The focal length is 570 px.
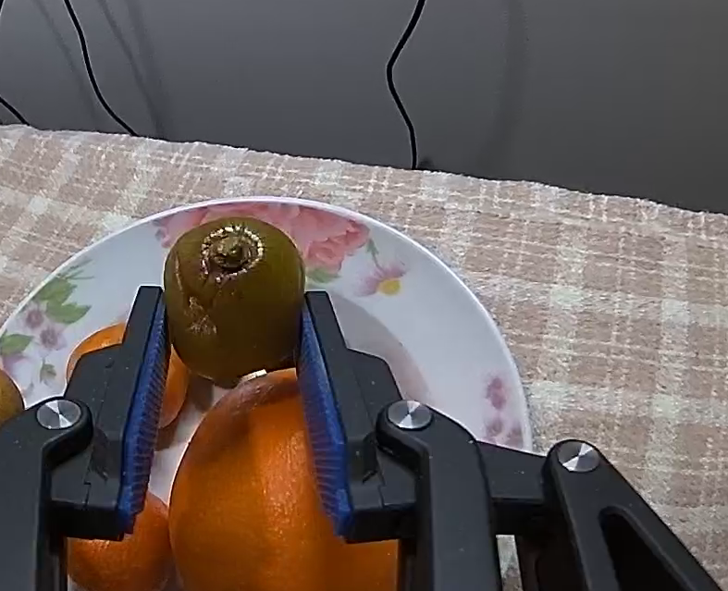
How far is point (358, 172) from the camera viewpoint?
0.814ft

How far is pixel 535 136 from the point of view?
15.75 inches

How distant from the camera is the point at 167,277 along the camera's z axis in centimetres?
11.0

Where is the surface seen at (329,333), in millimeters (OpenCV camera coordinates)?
(-6, 7, 109)

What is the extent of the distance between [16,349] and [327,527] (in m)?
0.133

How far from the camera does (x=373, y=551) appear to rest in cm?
11.3

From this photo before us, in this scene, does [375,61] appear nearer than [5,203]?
No

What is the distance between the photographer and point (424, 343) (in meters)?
0.178

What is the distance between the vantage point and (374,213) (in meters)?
0.234

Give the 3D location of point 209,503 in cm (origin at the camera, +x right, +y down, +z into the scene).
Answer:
(-3.1, 4.8, 11.9)

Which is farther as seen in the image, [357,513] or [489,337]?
[489,337]

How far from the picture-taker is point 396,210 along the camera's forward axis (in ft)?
0.768

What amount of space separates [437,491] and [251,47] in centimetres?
37.8

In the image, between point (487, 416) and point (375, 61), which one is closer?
point (487, 416)

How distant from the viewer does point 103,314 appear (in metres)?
0.191

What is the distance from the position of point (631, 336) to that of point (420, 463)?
148 millimetres

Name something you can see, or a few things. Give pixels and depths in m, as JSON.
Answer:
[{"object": "olive-green fruit", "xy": [234, 300], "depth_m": 0.105}]

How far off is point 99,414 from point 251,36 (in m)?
0.357
